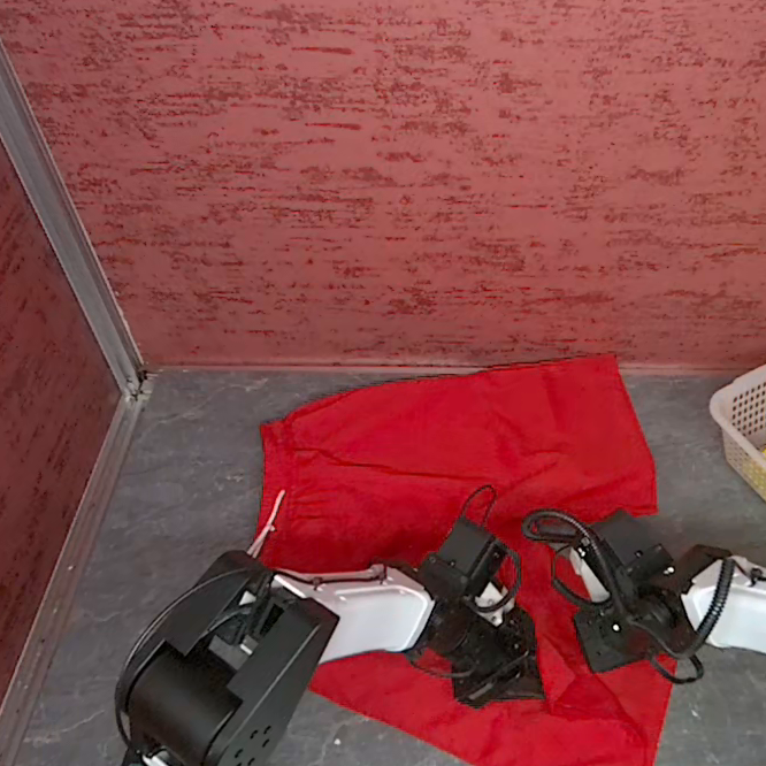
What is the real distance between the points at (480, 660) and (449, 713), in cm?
8.6
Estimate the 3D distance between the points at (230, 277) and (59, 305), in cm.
21.8
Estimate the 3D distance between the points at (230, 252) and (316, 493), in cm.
34.6
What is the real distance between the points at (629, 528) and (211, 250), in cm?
69.1
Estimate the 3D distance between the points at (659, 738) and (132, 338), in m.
0.92
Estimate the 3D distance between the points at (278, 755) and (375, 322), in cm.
60.3
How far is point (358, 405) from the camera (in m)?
1.14
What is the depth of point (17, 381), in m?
0.98
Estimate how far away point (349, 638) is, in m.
0.61
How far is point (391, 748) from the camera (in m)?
0.89
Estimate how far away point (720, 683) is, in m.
0.93
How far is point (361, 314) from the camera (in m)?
1.19
